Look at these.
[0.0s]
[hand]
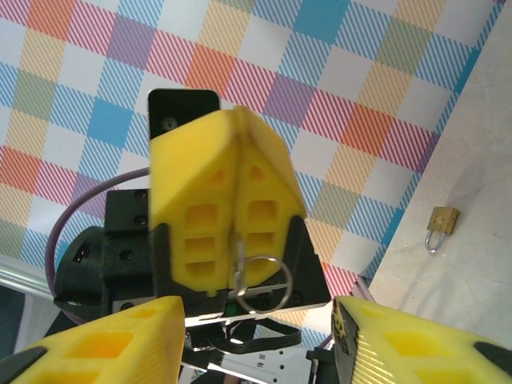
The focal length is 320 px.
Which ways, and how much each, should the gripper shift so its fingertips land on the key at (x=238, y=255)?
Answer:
0.6 centimeters left, then 0.8 centimeters up, then 1.6 centimeters forward.
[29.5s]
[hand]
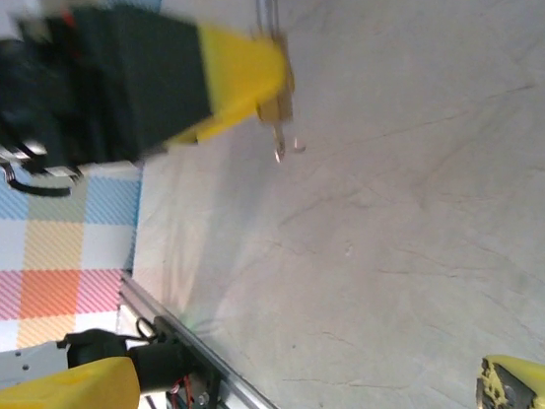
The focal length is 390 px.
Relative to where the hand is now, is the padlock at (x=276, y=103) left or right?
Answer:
Left.
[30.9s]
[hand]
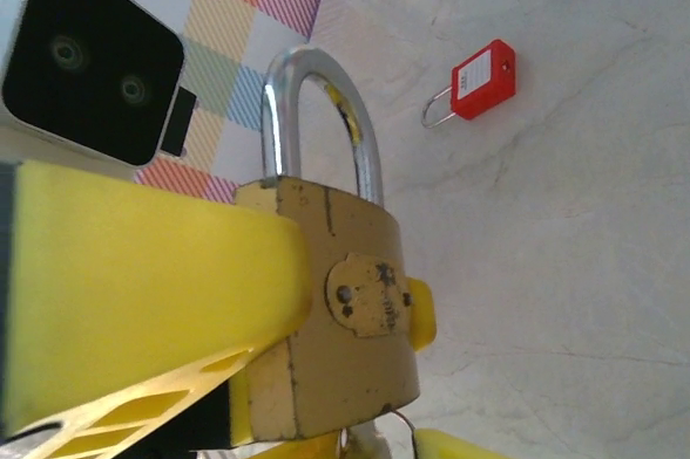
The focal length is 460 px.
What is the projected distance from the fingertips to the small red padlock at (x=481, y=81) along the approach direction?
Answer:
28.9 centimeters.
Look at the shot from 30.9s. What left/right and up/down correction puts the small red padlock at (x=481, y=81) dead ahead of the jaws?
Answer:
7.7 centimeters right, then 5.5 centimeters up.
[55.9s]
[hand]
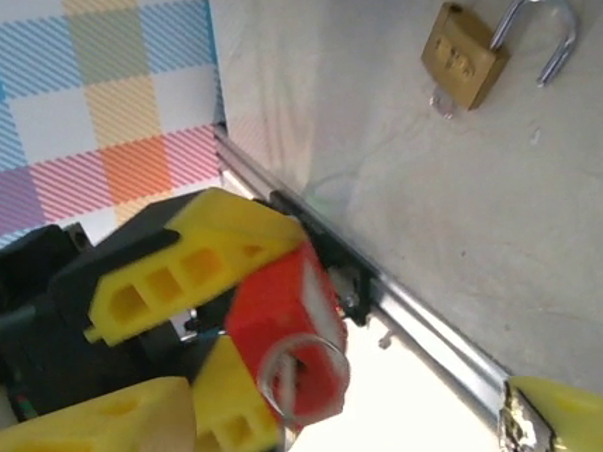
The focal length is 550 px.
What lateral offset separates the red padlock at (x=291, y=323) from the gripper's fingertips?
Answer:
1.3 centimeters left.
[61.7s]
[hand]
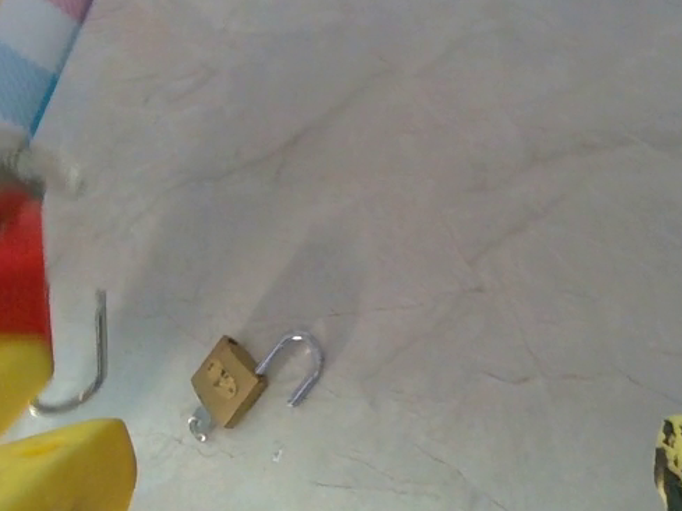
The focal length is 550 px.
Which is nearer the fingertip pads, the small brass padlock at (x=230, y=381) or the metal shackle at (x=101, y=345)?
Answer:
The small brass padlock.
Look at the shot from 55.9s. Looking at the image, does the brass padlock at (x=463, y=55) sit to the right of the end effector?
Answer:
Yes.
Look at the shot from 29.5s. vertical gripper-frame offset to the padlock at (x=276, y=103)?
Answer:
4.7 centimeters up.
